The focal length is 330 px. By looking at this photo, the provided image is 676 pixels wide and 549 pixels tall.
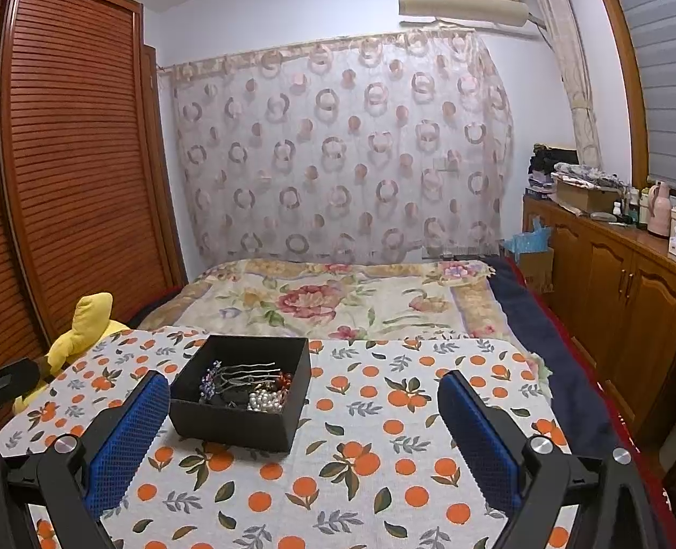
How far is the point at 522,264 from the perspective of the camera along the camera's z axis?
165.7 centimetres

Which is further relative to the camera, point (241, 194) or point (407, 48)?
point (241, 194)

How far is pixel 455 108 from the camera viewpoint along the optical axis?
1868mm

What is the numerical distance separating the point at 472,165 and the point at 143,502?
2.261 metres

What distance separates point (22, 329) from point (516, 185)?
2675 millimetres

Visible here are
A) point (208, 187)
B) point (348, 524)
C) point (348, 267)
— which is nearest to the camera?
point (348, 524)

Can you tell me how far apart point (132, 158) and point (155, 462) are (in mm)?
1267

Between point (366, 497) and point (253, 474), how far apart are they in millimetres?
106

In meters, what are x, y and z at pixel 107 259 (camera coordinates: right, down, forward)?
(-0.826, -0.060, 0.988)

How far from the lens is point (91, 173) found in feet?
2.902

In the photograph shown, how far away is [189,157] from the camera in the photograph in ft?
7.004

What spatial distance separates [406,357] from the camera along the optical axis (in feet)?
1.387

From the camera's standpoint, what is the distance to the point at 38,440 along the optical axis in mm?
245

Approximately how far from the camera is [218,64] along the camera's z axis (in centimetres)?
188.5

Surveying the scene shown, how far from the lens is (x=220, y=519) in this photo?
0.209m

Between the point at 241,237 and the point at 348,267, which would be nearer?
the point at 348,267

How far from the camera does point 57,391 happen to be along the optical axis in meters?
0.338

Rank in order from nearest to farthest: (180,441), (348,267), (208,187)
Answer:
(180,441) < (348,267) < (208,187)

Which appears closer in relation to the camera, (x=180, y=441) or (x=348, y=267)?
(x=180, y=441)

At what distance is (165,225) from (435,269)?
1.279 meters

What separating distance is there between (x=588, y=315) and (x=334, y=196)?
1698 millimetres

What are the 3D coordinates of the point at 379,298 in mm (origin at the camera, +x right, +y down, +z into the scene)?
(160, 89, 1258)

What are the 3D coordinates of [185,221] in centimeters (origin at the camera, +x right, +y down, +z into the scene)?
(-113.4, -40.8, 228.2)
